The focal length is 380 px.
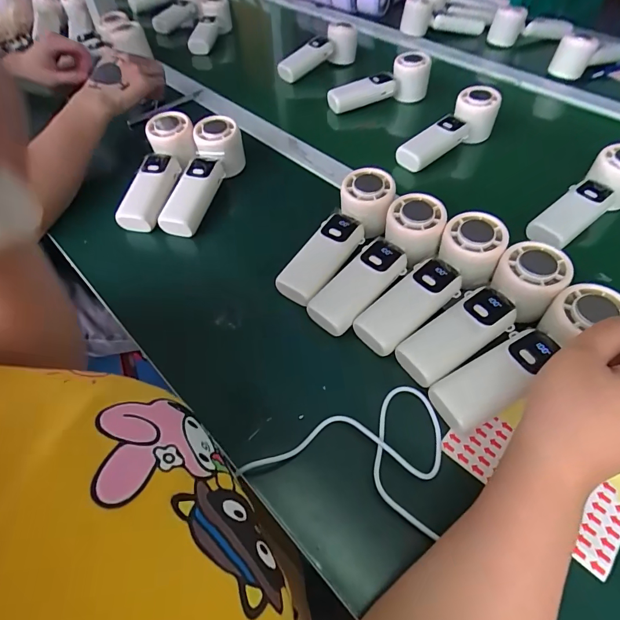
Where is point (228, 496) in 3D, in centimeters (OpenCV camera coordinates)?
(-4.4, 10.0, 20.5)

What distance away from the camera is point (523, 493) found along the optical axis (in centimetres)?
20.3

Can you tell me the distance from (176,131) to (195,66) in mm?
458

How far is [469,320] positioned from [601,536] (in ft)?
0.551

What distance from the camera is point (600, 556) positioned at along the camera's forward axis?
24.6 centimetres

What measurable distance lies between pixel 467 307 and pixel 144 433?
10.39 inches

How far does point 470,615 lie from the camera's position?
183 mm

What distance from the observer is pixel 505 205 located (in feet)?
2.114

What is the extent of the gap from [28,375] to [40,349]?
48 mm

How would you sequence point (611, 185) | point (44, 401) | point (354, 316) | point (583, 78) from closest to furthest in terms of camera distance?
point (44, 401) < point (354, 316) < point (611, 185) < point (583, 78)

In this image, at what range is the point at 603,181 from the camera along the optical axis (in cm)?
43.1

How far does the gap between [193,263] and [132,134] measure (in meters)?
0.289

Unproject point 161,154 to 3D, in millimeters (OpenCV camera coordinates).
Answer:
(-185, -194, 476)

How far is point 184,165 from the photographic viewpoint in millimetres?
472

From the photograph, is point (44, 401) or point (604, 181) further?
point (604, 181)

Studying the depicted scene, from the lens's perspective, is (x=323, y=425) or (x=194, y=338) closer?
(x=323, y=425)

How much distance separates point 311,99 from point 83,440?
73.0 cm

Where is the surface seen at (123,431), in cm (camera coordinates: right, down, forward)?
(-9.6, 6.2, 19.6)

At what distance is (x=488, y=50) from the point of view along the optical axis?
79.7 centimetres

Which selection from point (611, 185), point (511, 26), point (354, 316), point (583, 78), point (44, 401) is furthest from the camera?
point (511, 26)

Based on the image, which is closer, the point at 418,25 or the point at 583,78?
the point at 583,78

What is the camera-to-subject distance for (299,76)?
68.7 centimetres

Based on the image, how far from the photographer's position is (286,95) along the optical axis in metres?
0.727
